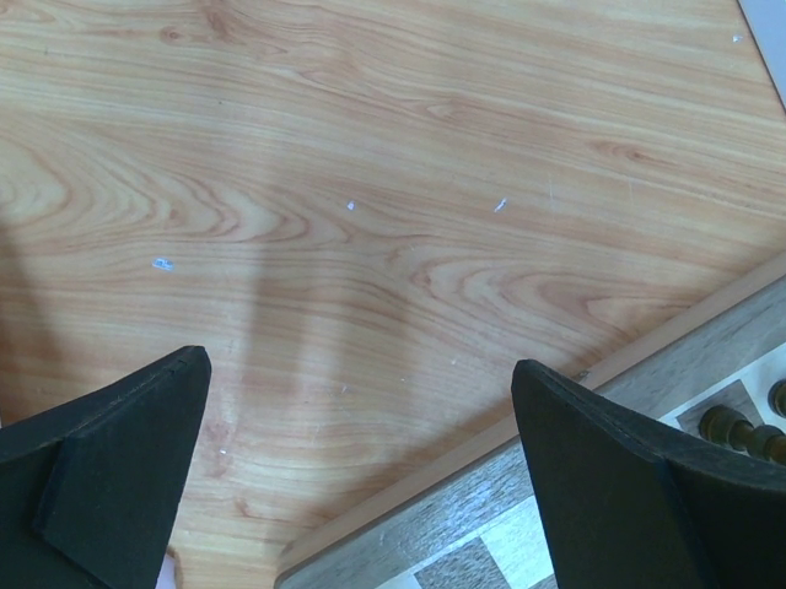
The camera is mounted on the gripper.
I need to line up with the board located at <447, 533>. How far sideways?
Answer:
right by 3.6 centimeters
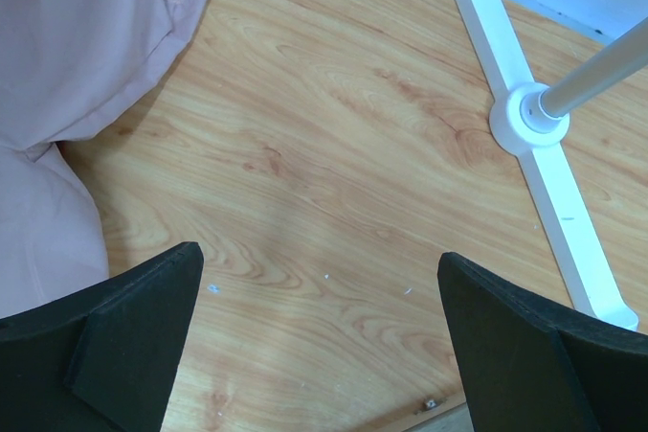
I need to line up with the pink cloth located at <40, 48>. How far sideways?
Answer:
left by 19.3 centimeters
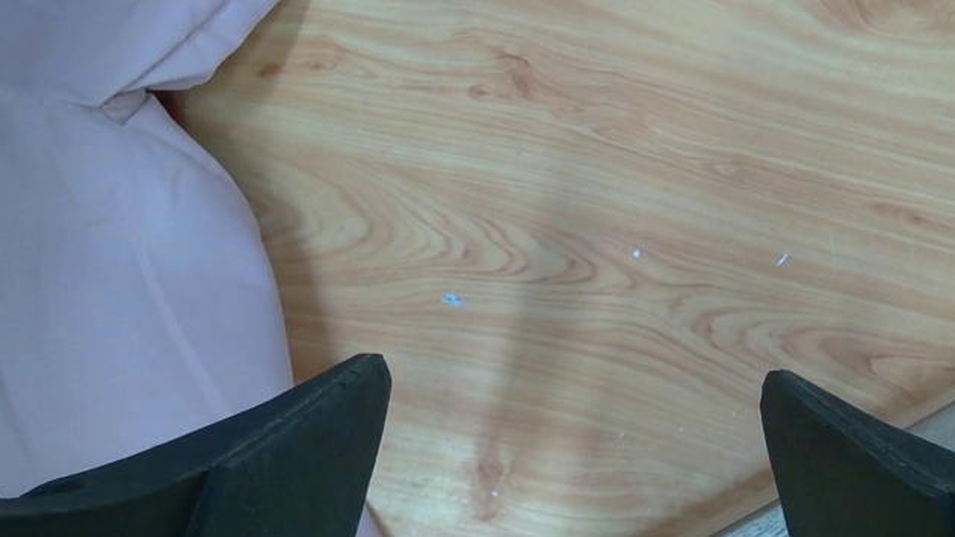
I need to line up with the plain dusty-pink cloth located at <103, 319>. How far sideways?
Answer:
left by 16.6 centimeters
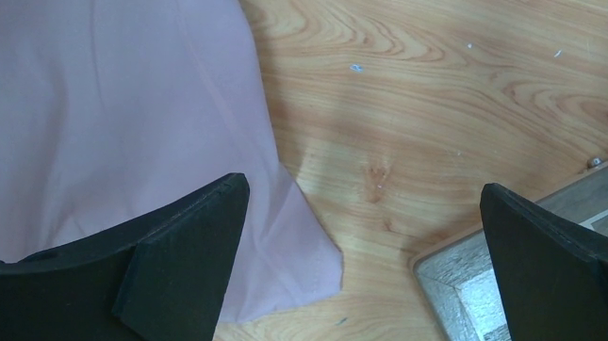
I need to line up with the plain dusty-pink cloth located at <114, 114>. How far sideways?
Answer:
left by 13.4 centimeters
